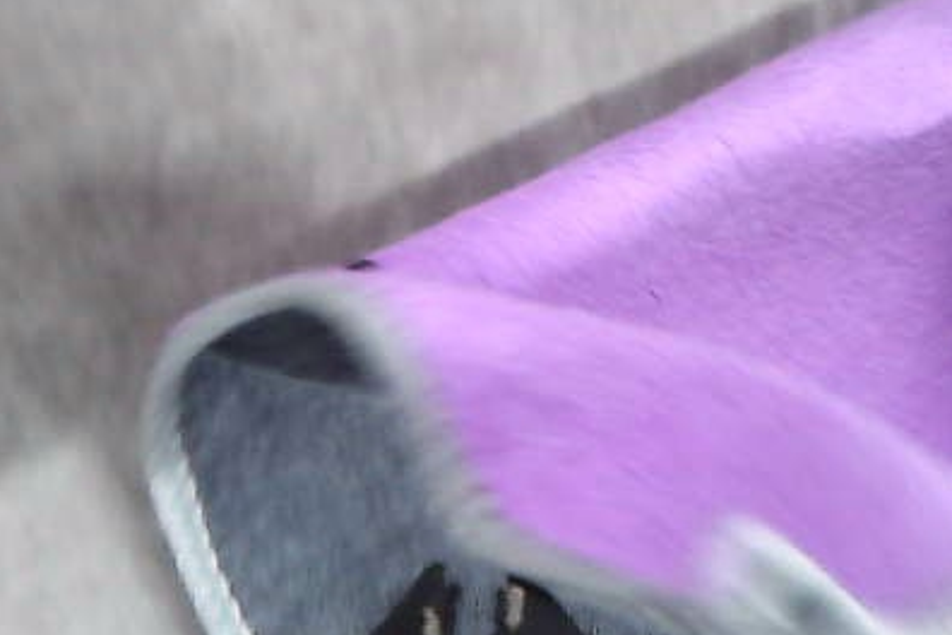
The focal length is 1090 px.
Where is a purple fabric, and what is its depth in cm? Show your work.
Position in the image: (792, 311)
Edge pixels: (701, 99), (942, 597)
Size in the image = sqrt((942 - 701)**2 + (597 - 99)**2) = 553 px
Real size ~ 10.3 cm
Depth = focal length * real size / size in the image = 1090 * 10.3 / 553 = 20.3 cm
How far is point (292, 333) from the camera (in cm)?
16.0
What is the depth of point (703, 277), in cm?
20.4
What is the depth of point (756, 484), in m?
0.174
